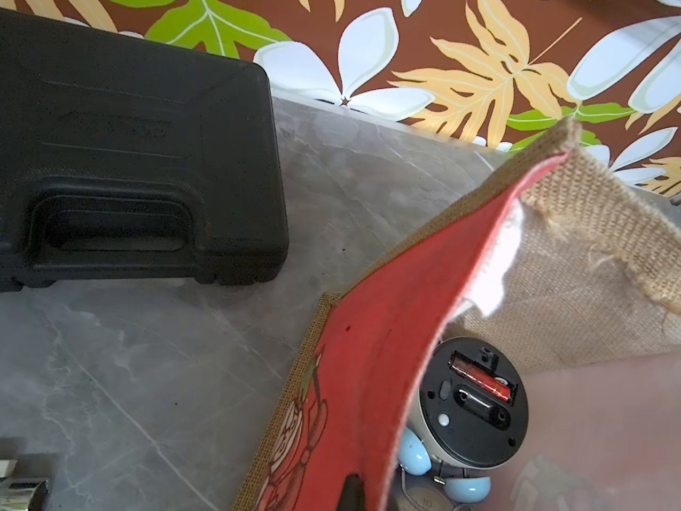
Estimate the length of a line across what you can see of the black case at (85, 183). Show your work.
True span: about 18.6 cm
Opposite edges: (64, 278), (118, 35)
Span in the image = sqrt((118 - 64)^2 + (278 - 35)^2) = 249 px
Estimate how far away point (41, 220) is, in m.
0.232
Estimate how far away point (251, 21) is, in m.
0.375
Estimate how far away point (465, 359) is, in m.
0.265
